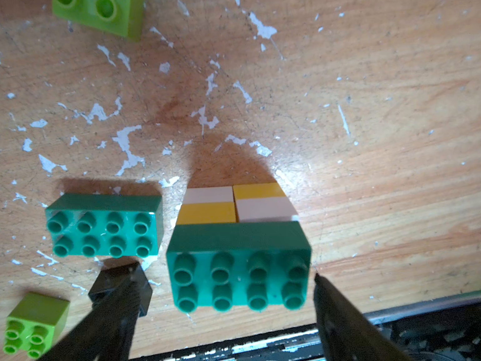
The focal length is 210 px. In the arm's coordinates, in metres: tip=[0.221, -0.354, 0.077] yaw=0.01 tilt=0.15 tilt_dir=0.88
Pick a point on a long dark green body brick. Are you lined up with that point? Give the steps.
Long dark green body brick: pixel (239, 272)
Spot straight below the gripper: (223, 287)
Offset right in the picture ≈ 0.008 m
Offset up in the picture ≈ 0.007 m
Picture right, in the arm's axes = (cos(yaw), sin(yaw)) = (cos(0.01), sin(0.01)) = (1.000, 0.010)
Picture up, in the arm's axes = (-sin(yaw), cos(yaw)) = (-0.010, 1.000)
Move = offset right × picture right + offset up × picture up = 0.008 × (1.000, 0.010) + 0.007 × (-0.010, 1.000) = (0.008, 0.007) m
New position = tip + move = (0.221, -0.354) + (0.008, 0.007) = (0.229, -0.347) m
Distance to move = √(0.008² + 0.007²) = 0.011 m
Lined up (within 0.02 m)? 0.011 < 0.02, so yes
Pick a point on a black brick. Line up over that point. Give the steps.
Black brick: pixel (114, 278)
Spot straight below the gripper: (223, 287)
Offset right in the picture ≈ -0.074 m
Offset up in the picture ≈ -0.043 m, ignoring height (the point only appears above the landing spot because of the viewpoint)
Picture right, in the arm's axes = (cos(yaw), sin(yaw)) = (cos(0.01), sin(0.01)) = (1.000, 0.010)
Picture up, in the arm's axes = (-sin(yaw), cos(yaw)) = (-0.010, 1.000)
Move = offset right × picture right + offset up × picture up = -0.074 × (1.000, 0.010) + (-0.043) × (-0.010, 1.000) = (-0.074, -0.044) m
New position = tip + move = (0.221, -0.354) + (-0.074, -0.044) = (0.147, -0.398) m
Distance to move = √((-0.074)² + (-0.044)²) = 0.086 m
Already lined up (within 0.02 m)? 0.086 ≥ 0.02, so no
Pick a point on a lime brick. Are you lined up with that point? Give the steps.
Lime brick: pixel (33, 323)
Spot straight below the gripper: (223, 287)
Offset right in the picture ≈ -0.135 m
Offset up in the picture ≈ -0.073 m
Picture right, in the arm's axes = (cos(yaw), sin(yaw)) = (cos(0.01), sin(0.01)) = (1.000, 0.010)
Picture up, in the arm's axes = (-sin(yaw), cos(yaw)) = (-0.010, 1.000)
Move = offset right × picture right + offset up × picture up = -0.135 × (1.000, 0.010) + (-0.073) × (-0.010, 1.000) = (-0.134, -0.074) m
New position = tip + move = (0.221, -0.354) + (-0.134, -0.074) = (0.087, -0.428) m
Distance to move = √((-0.134)² + (-0.074)²) = 0.153 m
Lined up (within 0.02 m)? 0.153 ≥ 0.02, so no
